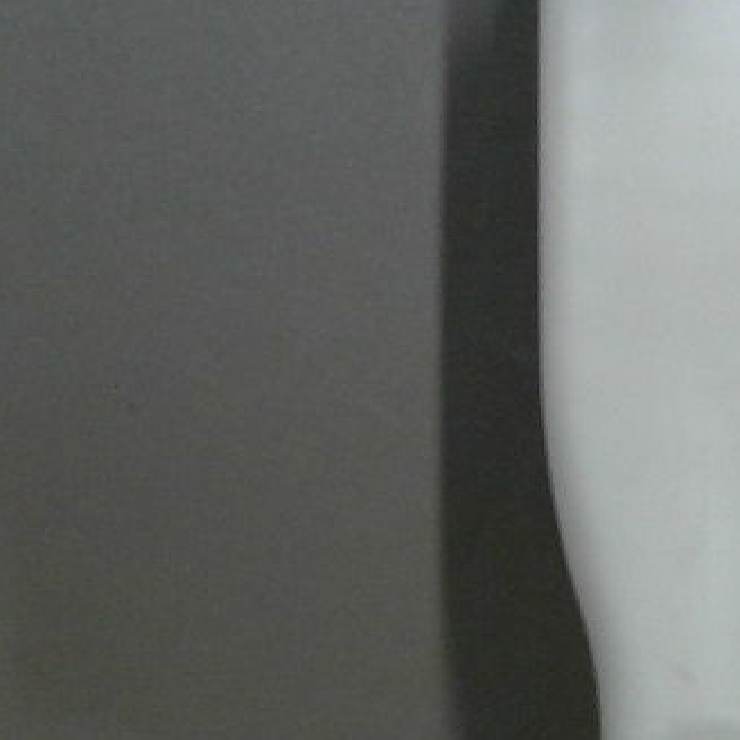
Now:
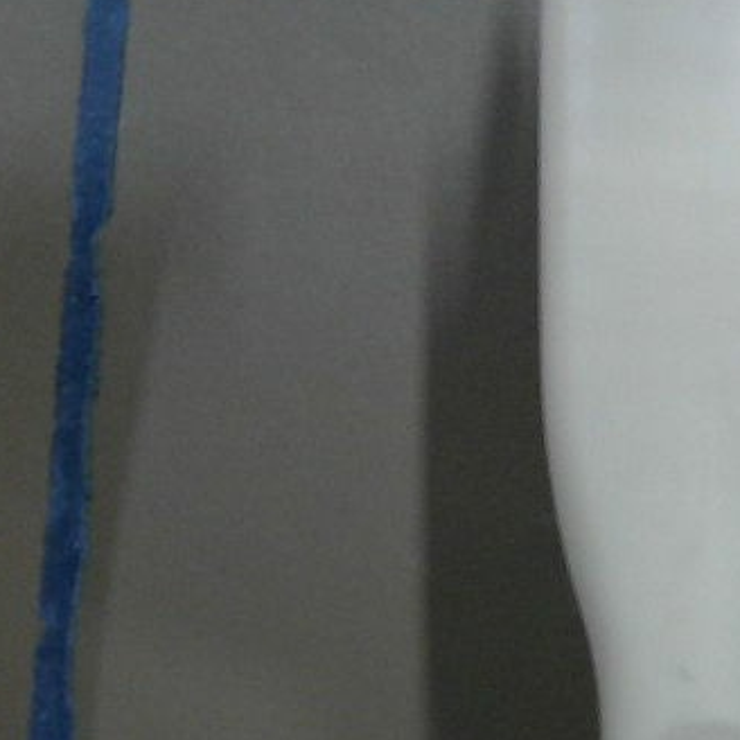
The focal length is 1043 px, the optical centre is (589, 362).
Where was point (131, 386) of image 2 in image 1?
[22, 185]
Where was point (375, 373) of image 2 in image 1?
[319, 176]
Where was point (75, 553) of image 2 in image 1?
out of view
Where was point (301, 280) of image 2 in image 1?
[230, 62]
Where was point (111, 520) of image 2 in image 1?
out of view
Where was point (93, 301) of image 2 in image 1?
out of view
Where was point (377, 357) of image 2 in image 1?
[322, 157]
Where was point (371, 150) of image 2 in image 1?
out of view
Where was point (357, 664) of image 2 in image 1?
[293, 519]
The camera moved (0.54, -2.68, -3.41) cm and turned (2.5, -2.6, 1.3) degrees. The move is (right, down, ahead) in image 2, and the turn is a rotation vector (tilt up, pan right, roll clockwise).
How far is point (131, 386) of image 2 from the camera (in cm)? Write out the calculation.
In image 1: (22, 185)
Lens distortion: small
Without the rotation = (22, 185) rotated by (-2.5, 2.6, -1.3) degrees = (82, 247)
Shift in y = 247 - 386 = -139 px
Pixels from centre = 247 - 362 = -115 px
Depth = (focal length × move down - pixels from centre × move ahead) / shift = (1043 × (-2.68) - (-115) × (-3.41)) / (-139) = (-2795.24 - 392.15) / (-139) = -3187.39 / (-139) = 22.9 cm
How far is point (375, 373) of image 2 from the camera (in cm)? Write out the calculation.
In image 1: (319, 176)
Lens distortion: small
Without the rotation = (319, 176) rotated by (-2.5, 2.6, -1.3) degrees = (367, 230)
Shift in y = 230 - 373 = -143 px
Pixels from centre = 230 - 362 = -132 px
Depth = (focal length × move down - pixels from centre × move ahead) / shift = (1043 × (-2.68) - (-132) × (-3.41)) / (-143) = (-2795.24 - 450.12) / (-143) = -3245.36 / (-143) = 22.7 cm
